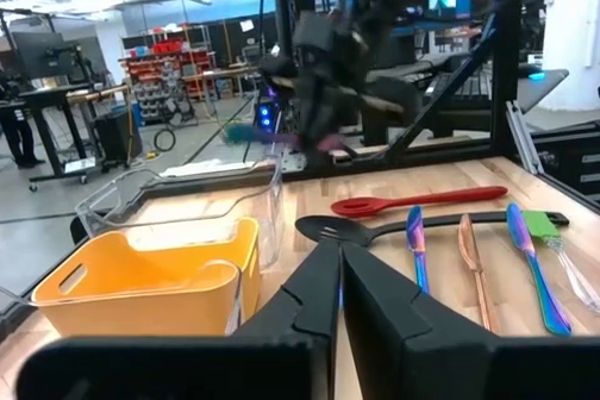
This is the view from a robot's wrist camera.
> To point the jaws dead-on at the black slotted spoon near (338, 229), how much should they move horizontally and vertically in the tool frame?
1.4 inches to the right, then 7.0 inches down
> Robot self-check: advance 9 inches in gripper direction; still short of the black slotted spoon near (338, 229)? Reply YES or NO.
YES
